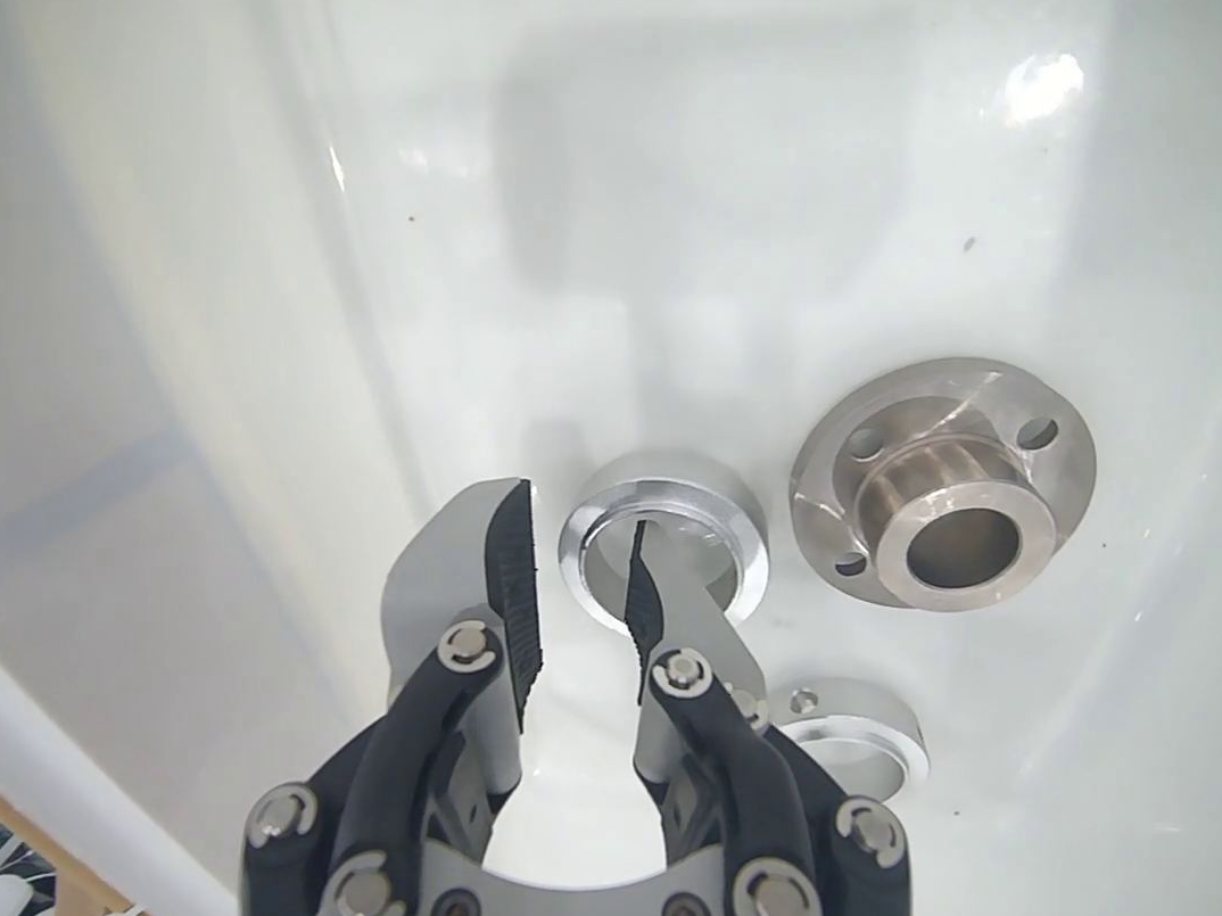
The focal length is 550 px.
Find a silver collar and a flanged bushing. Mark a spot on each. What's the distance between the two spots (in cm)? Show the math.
Silver collar: at (884, 716), depth ~ 14.5 cm
Flanged bushing: at (941, 488), depth ~ 9.2 cm
Difference in the image plane ~ 6.0 cm
Depth difference = 14.5 - 9.2 = 5.3 cm
Distance = sqrt(difference in the image plane**2 + depth difference**2) = sqrt(6.0**2 + 5.3**2) = 8.0 cm
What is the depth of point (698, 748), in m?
0.076
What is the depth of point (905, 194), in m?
0.089
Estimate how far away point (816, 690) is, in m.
0.152
